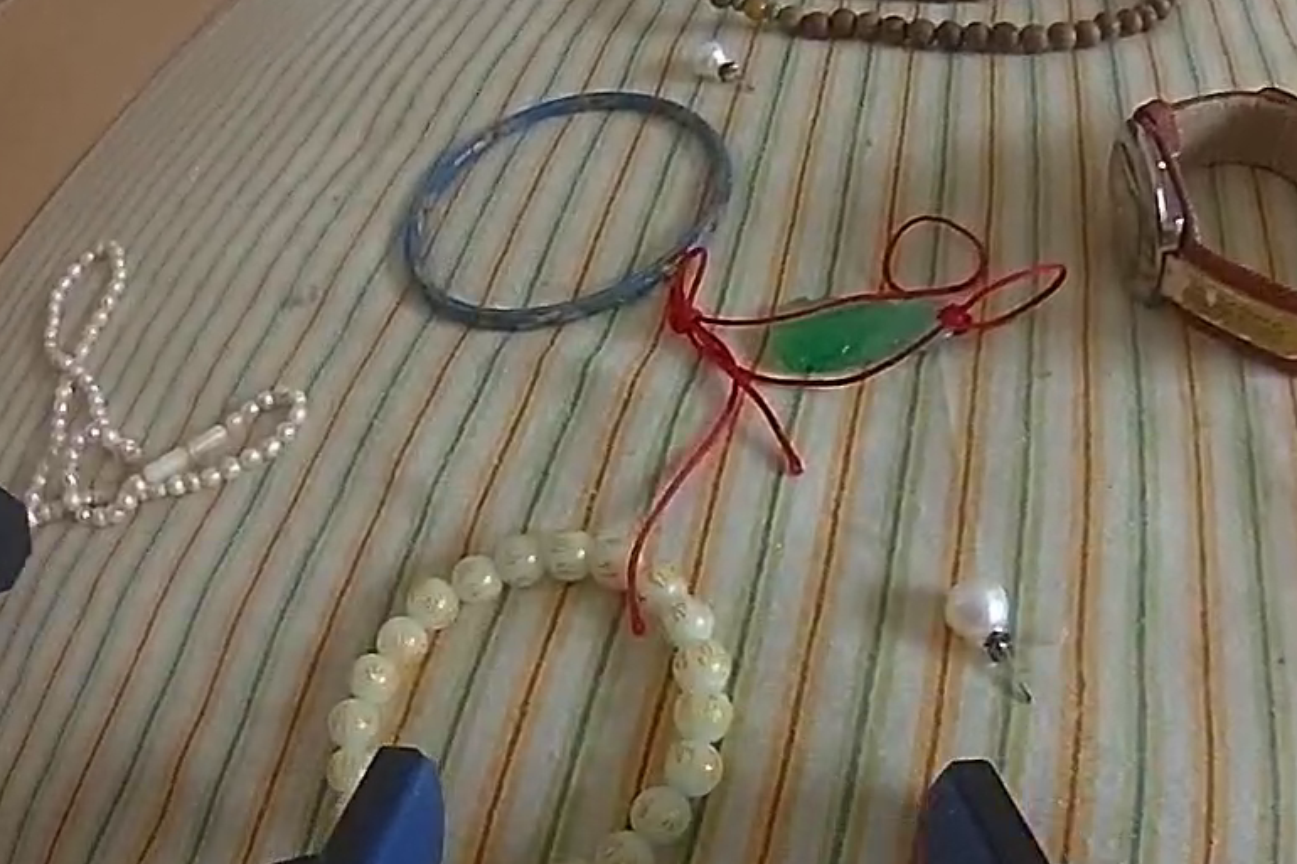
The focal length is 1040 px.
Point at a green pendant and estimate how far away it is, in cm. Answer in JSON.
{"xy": [878, 327], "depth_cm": 17.3}
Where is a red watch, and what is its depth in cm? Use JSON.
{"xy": [1270, 130], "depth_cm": 16.7}
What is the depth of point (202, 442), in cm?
18.9
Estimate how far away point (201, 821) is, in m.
0.15
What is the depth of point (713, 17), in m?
0.24
